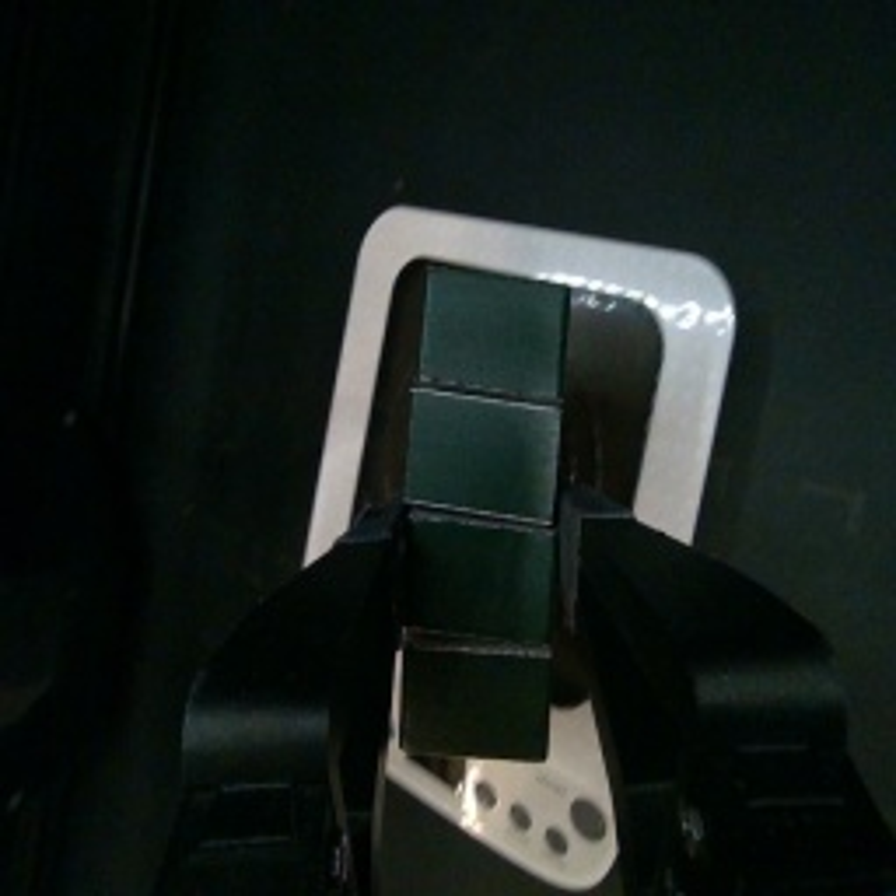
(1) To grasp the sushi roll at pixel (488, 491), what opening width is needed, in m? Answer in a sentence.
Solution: Width-wise, the sushi roll at pixel (488, 491) comes in at 0.035 m.
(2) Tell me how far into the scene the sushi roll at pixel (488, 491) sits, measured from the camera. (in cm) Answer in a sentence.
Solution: Seen from the camera, the sushi roll at pixel (488, 491) lies at a depth of 13.0 cm.
